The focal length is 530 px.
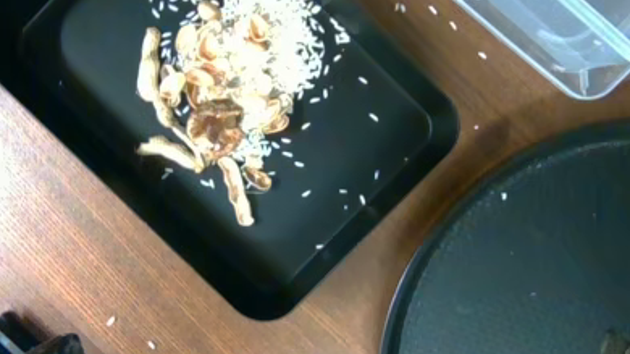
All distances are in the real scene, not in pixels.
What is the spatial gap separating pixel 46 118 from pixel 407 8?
10.01 inches

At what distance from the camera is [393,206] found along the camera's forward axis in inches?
13.11

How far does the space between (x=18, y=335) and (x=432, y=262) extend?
11.45 inches

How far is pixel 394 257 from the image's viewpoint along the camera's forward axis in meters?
0.367

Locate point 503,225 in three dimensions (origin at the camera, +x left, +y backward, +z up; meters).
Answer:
(-0.132, -0.359, -0.034)

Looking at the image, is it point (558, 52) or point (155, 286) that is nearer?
point (558, 52)

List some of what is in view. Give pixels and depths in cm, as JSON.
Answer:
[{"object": "shallow black tray", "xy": [41, 15], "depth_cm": 36.6}]

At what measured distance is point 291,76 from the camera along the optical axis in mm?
360

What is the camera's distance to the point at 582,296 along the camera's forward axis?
361 mm

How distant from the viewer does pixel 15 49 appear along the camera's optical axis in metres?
0.367

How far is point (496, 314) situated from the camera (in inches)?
14.34

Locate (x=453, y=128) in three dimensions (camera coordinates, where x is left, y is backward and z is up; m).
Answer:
(-0.087, -0.326, 0.031)

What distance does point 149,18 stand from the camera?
36.3 cm

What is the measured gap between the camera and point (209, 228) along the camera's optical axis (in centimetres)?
37.1

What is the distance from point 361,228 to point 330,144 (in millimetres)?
62

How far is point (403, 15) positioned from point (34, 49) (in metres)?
0.253
